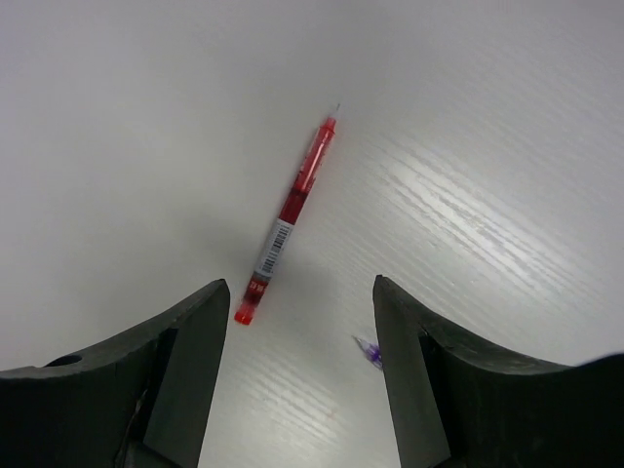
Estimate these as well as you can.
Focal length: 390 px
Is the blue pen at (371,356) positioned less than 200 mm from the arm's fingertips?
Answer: yes
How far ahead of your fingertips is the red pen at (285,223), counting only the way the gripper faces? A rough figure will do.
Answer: 5 cm
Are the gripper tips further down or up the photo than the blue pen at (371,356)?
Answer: up
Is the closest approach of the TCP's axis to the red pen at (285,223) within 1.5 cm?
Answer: no
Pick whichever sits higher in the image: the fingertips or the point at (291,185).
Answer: the point at (291,185)
